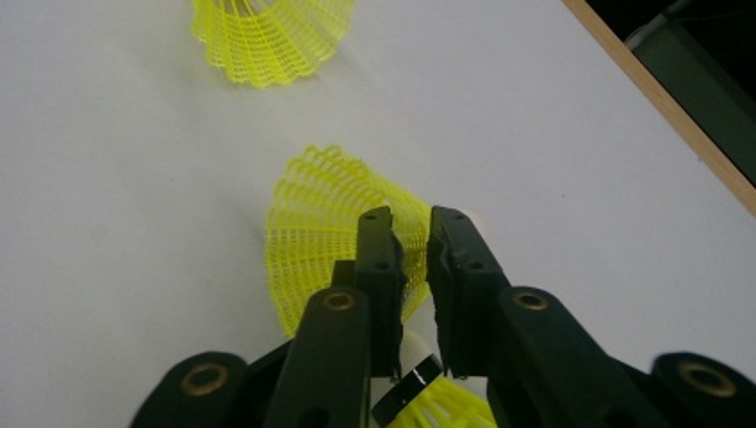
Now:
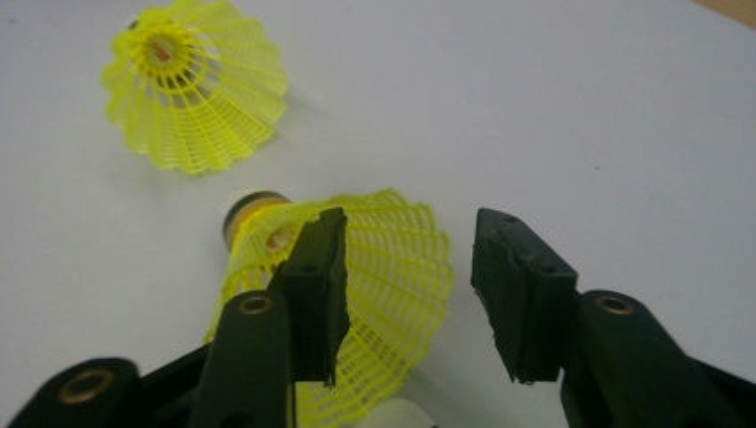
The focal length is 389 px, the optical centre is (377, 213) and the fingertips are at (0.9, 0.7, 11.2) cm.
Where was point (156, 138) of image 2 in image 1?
[209, 32]
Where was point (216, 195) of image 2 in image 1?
[250, 111]
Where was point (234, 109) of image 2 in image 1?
[281, 35]
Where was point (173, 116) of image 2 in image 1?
[223, 20]
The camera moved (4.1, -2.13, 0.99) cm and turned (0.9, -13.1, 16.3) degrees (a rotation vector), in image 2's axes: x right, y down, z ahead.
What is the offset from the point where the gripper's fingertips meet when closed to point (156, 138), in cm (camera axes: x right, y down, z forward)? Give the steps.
In image 1: (209, 32)
Lens distortion: small
With the camera's turn undone = (209, 32) rotated by (-0.9, 13.1, -16.3) degrees = (268, 91)
Shift in x = 268 - 156 = 112 px
Pixels from centre = 268 - 377 = -109 px
Depth = (focal length · move right - pixels from centre · move ahead) / shift = (389 · 4.1 - (-109) · 0.99) / 112 = (1594.9 - (-107.91)) / 112 = 1702.81 / 112 = 15.2 cm
Right of the camera = (x - centre x) · depth / focal length = (156 - 377) · 15.2 / 389 = -8.6 cm
Down from the camera = (y - centre y) · depth / focal length = (138 - 213) · 15.2 / 389 = -2.9 cm
Offset = (right, down, depth) - fingertips = (-8.6, -2.9, 15.2) - (0.9, 0.7, 11.2) = (-9.5, -3.6, 4.0) cm
Would the fingertips close on that exact spot? no
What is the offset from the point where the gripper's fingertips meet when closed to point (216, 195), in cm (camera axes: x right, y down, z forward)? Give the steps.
In image 1: (250, 111)
Lens distortion: small
With the camera's turn undone = (250, 111) rotated by (-0.9, 13.1, -16.3) degrees = (321, 148)
Shift in x = 321 - 216 = 105 px
Pixels from centre = 321 - 377 = -56 px
Depth = (focal length · move right - pixels from centre · move ahead) / shift = (389 · 4.1 - (-56) · 0.99) / 105 = (1594.9 - (-55.44)) / 105 = 1650.34 / 105 = 15.7 cm
Right of the camera = (x - centre x) · depth / focal length = (216 - 377) · 15.7 / 389 = -6.5 cm
Down from the camera = (y - centre y) · depth / focal length = (195 - 213) · 15.7 / 389 = -0.7 cm
Offset = (right, down, depth) - fingertips = (-6.5, -0.7, 15.7) - (0.9, 0.7, 11.2) = (-7.4, -1.4, 4.5) cm
Would the fingertips close on that exact spot? no
